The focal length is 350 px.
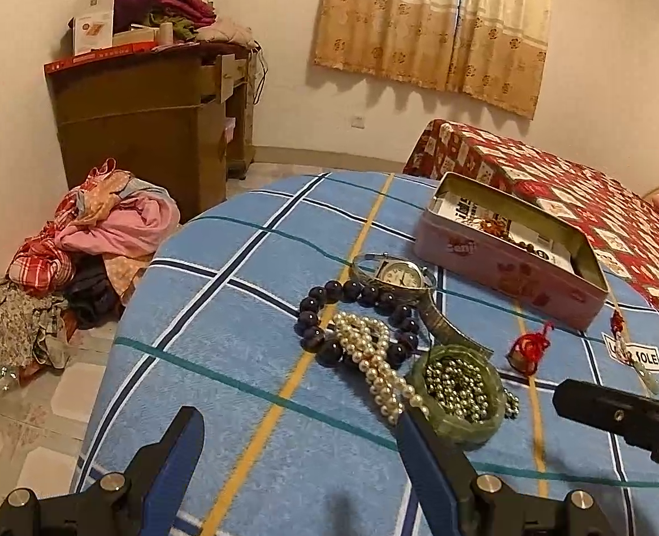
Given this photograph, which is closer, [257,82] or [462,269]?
[462,269]

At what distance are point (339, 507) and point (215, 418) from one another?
0.074 m

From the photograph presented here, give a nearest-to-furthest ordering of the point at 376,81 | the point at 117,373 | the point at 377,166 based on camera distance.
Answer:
the point at 117,373 < the point at 376,81 < the point at 377,166

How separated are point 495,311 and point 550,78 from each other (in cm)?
254.1

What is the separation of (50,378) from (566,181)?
1666 millimetres

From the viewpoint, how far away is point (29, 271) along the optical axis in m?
0.722

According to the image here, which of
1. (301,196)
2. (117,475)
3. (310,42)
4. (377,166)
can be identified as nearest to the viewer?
(117,475)

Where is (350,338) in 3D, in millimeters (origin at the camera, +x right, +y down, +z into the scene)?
(12, 40, 199)

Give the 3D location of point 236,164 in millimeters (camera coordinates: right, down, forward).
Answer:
(-530, -618, 1939)

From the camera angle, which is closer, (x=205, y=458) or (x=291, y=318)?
(x=205, y=458)

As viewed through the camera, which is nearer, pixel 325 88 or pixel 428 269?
pixel 428 269

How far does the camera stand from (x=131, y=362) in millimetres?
170

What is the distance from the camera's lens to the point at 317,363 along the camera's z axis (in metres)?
0.199

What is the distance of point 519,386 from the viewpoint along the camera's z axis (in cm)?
20.6

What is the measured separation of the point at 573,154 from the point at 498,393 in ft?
9.350

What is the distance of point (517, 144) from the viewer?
125.7cm

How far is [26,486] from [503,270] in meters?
1.046

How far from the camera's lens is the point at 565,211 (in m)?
0.607

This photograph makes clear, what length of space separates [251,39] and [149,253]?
1114mm

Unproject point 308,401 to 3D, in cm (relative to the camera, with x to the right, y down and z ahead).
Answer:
(-1.1, 7.0, 17.3)

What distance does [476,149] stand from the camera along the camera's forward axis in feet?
3.115

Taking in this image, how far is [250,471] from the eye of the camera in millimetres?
131

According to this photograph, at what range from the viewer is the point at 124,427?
0.451 ft
